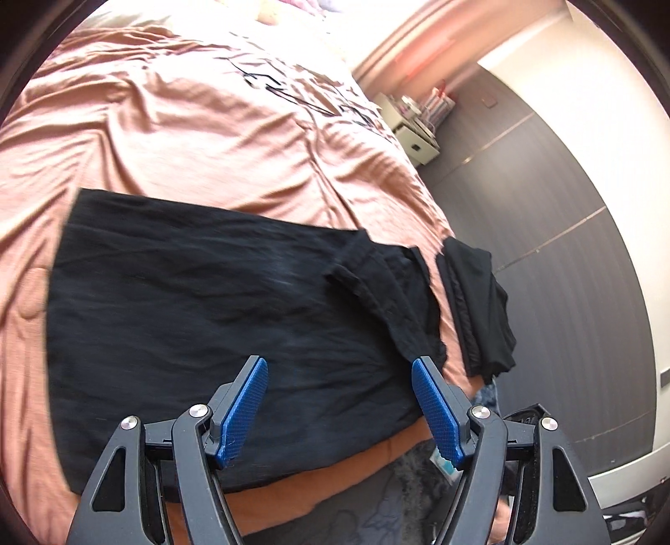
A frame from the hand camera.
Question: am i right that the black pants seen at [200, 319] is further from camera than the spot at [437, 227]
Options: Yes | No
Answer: No

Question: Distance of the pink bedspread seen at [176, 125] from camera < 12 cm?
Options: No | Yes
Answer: No

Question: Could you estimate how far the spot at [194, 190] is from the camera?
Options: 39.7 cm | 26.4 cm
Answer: 26.4 cm

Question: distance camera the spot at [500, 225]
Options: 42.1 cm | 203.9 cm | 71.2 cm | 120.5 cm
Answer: 120.5 cm

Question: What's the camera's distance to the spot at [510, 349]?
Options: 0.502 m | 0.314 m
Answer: 0.502 m

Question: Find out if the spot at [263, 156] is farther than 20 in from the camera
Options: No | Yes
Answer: No

